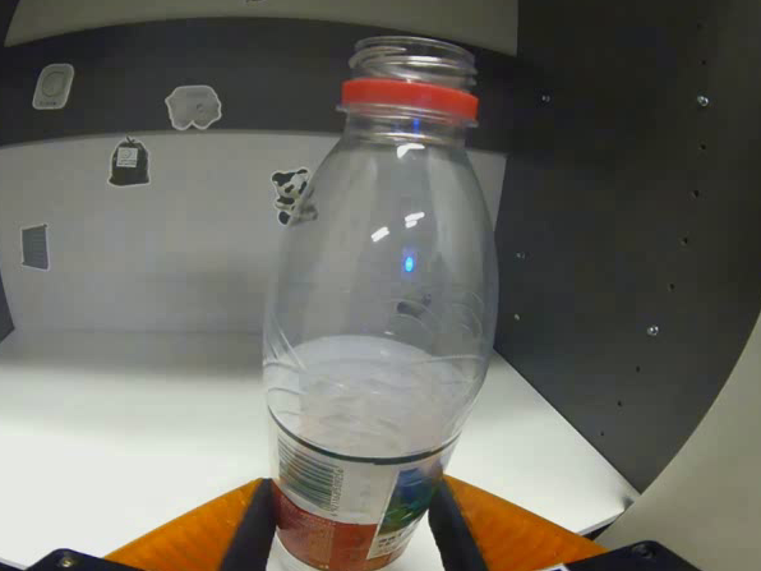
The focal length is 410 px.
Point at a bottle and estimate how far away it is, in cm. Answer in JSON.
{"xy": [381, 305], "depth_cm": 7.8}
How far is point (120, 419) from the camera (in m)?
0.239
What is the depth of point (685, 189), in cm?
17.0
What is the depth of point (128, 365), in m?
0.304
